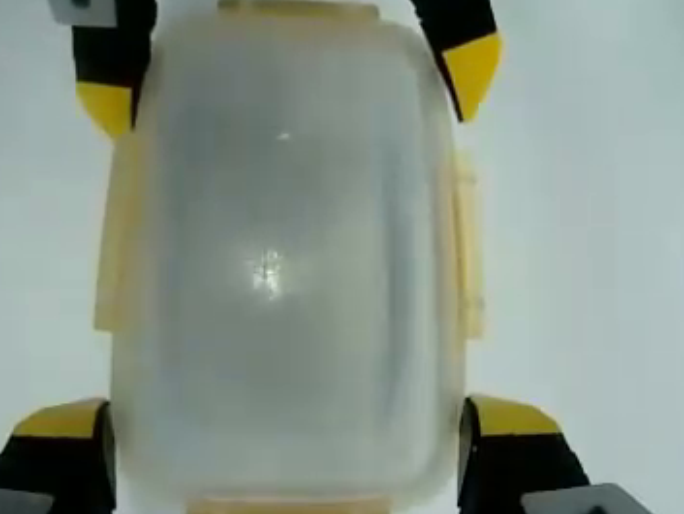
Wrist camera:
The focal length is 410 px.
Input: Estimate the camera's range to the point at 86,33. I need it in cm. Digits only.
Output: 9.3
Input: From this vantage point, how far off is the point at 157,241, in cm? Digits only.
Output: 13.0
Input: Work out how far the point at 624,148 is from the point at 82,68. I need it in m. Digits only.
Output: 0.328
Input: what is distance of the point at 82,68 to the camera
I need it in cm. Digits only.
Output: 10.3
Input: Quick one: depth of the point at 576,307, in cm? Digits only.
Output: 21.4
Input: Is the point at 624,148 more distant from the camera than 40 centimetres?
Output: no
